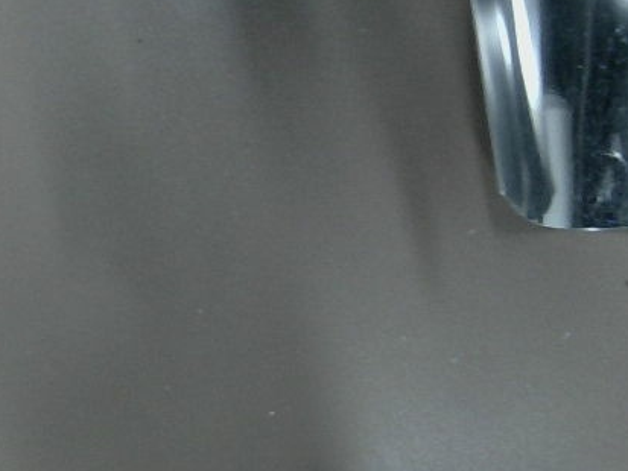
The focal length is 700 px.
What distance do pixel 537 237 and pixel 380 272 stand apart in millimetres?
55

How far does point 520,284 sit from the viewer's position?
24.7 cm

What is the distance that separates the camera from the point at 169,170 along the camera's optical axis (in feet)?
0.815

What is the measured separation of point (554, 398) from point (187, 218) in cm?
14.4

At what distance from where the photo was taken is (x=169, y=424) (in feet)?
0.841

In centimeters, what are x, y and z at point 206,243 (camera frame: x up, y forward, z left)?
(-0.3, 25.0, 3.9)

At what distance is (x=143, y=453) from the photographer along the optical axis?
10.14 inches

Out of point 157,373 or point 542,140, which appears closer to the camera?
point 542,140

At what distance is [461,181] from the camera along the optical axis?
24.5 centimetres

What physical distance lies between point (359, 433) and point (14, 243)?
0.143 m

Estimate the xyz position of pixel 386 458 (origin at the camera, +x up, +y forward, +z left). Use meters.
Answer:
(-0.080, 0.254, -0.026)

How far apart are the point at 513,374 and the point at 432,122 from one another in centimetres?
9.3

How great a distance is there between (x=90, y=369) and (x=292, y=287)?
0.081 m

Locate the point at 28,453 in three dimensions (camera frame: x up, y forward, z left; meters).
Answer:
(-0.082, 0.259, 0.107)

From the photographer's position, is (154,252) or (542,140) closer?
(542,140)

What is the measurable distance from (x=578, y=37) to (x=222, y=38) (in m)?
0.115

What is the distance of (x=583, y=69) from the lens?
215 millimetres

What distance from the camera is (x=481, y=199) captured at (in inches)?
9.66

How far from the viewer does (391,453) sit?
254mm

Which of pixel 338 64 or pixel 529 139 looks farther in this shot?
pixel 338 64

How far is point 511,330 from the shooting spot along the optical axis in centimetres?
24.9
